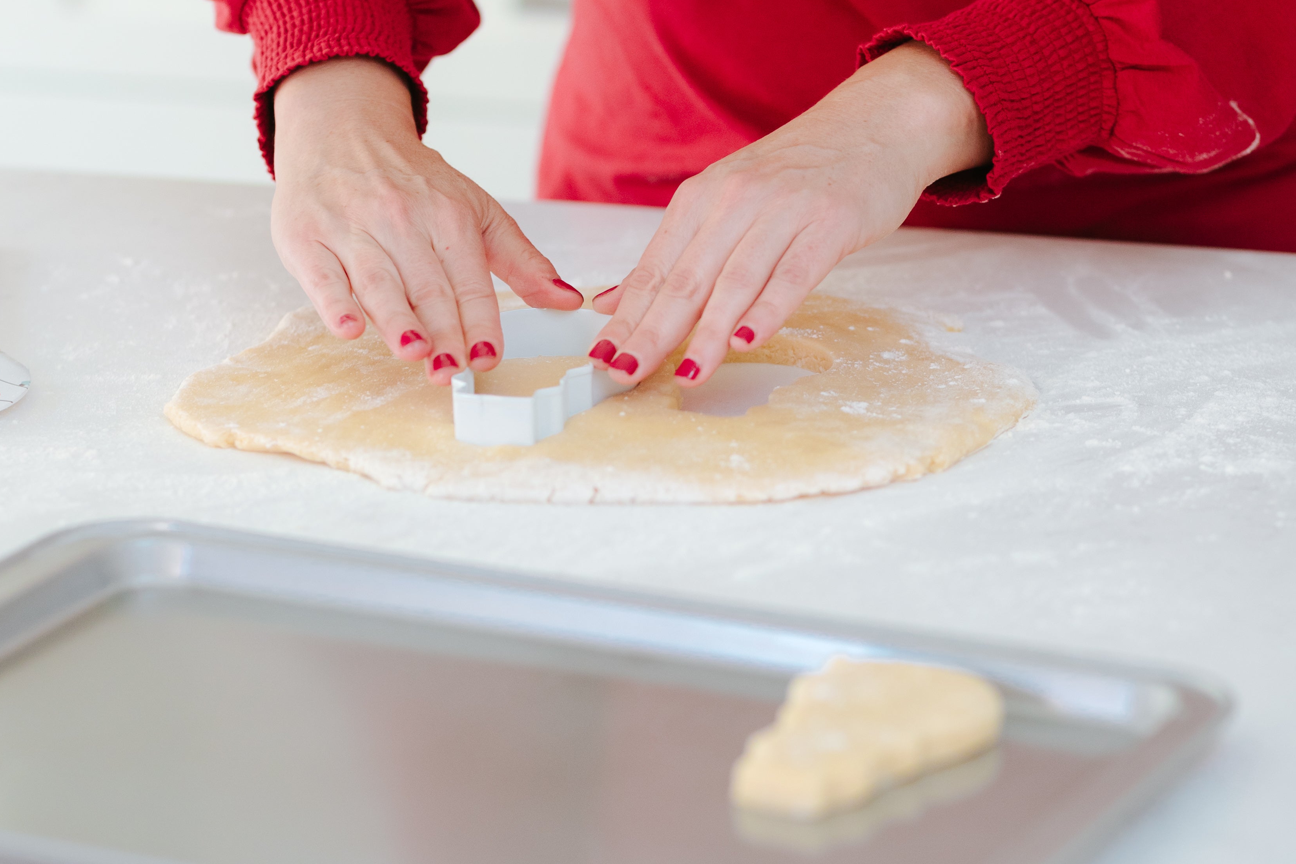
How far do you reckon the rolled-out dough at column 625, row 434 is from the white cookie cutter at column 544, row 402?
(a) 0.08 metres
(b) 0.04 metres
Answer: (b) 0.04 metres
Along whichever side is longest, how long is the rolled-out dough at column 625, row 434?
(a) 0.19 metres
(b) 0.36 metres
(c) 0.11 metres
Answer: (b) 0.36 metres
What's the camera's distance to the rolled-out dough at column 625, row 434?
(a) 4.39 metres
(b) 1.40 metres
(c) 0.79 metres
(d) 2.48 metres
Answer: (b) 1.40 metres
